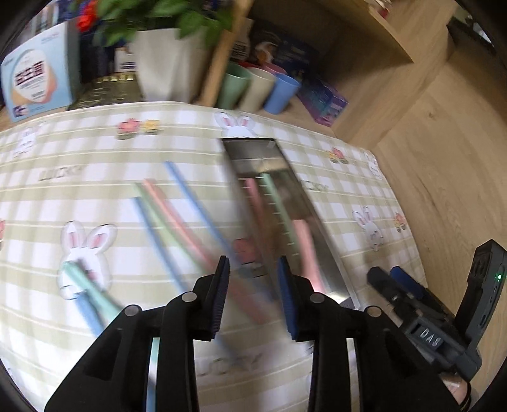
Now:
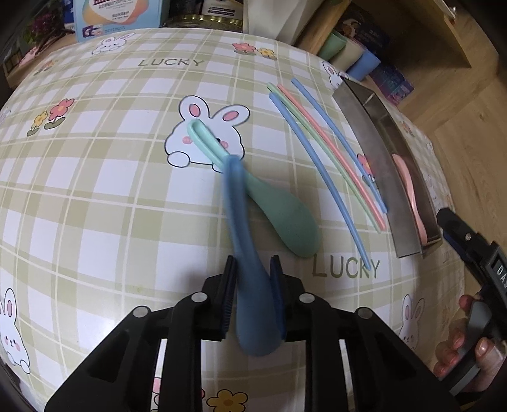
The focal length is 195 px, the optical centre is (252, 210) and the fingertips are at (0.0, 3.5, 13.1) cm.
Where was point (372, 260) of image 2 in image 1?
[248, 356]
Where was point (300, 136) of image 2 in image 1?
[155, 247]
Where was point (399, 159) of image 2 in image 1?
[298, 223]
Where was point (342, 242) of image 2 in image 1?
[203, 347]
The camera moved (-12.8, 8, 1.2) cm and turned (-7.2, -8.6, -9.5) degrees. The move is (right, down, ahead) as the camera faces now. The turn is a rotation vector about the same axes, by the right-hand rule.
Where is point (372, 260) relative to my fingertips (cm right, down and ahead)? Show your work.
In image 1: (248, 356)
Lens distortion: too large to triangulate
Estimated depth ≈ 17.2 cm
Right of the camera ≈ 12.6 cm
Down from the camera ≈ 5.3 cm
Offset = (right, down, depth) - fingertips = (12.6, 5.3, 17.2) - (0.0, 3.5, 13.1) = (12.6, 1.8, 4.1) cm
Between the fingers? no
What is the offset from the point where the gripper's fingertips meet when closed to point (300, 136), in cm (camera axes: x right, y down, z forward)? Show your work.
In image 1: (155, 247)
Lens distortion: too large to triangulate
Estimated depth ≈ 19.4 cm
Right of the camera ≈ 5.2 cm
Down from the camera ≈ -8.0 cm
Offset = (right, down, depth) - fingertips = (5.2, -8.0, 19.4) - (0.0, 3.5, 13.1) = (5.2, -11.5, 6.3) cm
Between the fingers? no
